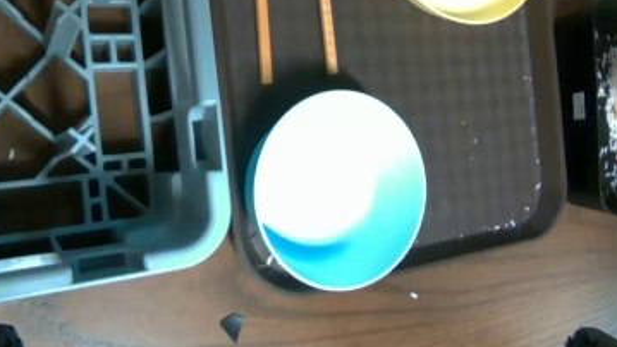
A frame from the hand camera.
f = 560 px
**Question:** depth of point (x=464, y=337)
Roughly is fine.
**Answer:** The depth is 45 cm.

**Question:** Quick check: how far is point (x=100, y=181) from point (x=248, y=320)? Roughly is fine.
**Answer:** Close to 13 cm.

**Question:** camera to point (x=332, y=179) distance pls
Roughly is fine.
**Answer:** That's 38 cm.

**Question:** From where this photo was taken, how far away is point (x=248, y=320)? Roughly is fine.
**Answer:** Close to 36 cm.

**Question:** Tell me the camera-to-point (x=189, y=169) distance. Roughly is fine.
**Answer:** It's roughly 26 cm from the lens.

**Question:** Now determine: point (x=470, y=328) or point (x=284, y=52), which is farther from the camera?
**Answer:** Point (x=470, y=328) is more distant.

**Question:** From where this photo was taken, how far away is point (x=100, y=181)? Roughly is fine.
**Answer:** 30 cm, roughly.

